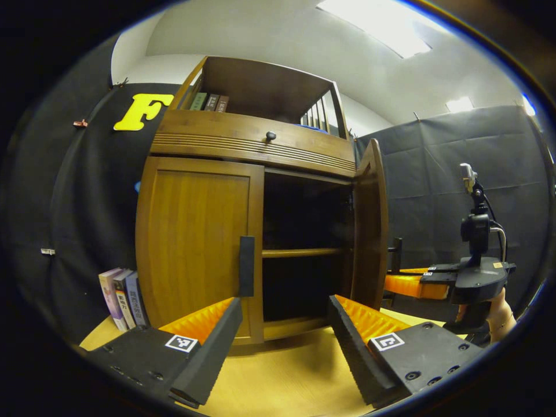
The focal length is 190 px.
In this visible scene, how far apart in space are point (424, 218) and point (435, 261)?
0.321 meters

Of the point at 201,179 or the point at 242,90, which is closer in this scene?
the point at 201,179

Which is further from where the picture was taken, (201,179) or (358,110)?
(358,110)

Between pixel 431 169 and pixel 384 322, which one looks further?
pixel 431 169

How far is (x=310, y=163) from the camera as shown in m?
0.480

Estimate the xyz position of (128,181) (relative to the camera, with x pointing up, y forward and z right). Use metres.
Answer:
(0.141, 0.628, -0.672)

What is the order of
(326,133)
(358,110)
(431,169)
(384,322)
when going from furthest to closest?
(358,110), (431,169), (326,133), (384,322)

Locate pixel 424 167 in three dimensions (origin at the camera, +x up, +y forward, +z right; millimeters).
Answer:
(316, 911, 964)

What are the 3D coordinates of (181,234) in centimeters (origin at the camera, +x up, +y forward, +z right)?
(-6.2, 35.1, -20.4)

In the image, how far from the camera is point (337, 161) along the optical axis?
51.5 cm

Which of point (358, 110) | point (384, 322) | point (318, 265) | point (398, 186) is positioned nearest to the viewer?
point (384, 322)

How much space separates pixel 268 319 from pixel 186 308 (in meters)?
0.307

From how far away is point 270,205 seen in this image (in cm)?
77.0

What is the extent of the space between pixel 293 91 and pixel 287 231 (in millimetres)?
750

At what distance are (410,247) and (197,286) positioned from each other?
1168 mm

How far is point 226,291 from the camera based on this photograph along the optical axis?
368 millimetres

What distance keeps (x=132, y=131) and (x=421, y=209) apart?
1713 mm

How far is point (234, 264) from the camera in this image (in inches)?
15.10

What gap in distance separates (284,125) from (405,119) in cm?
243.2

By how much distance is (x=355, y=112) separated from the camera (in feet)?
5.301

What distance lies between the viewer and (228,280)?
373mm

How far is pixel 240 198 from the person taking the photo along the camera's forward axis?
1.338 ft

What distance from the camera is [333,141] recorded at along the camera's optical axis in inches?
20.64
